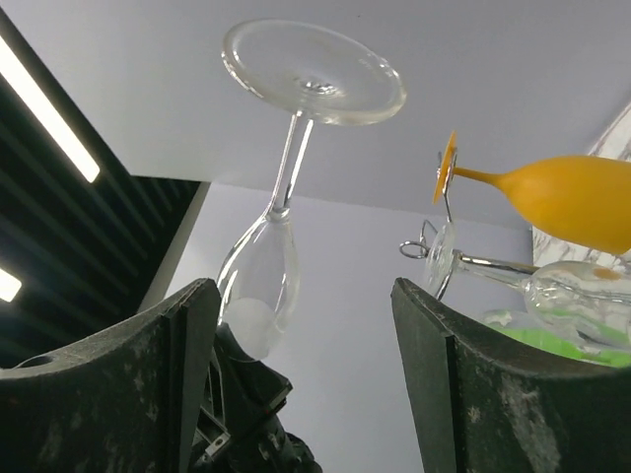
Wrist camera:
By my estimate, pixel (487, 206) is 102 cm from the camera.
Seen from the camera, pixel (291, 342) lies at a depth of 94 cm.
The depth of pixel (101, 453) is 7 cm.
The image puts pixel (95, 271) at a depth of 240 cm.
